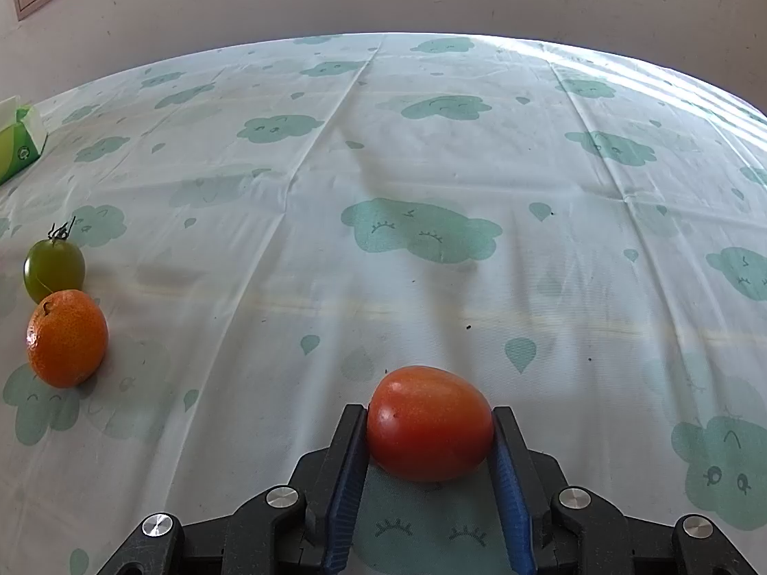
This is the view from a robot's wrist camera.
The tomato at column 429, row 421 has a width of 3.3 cm.
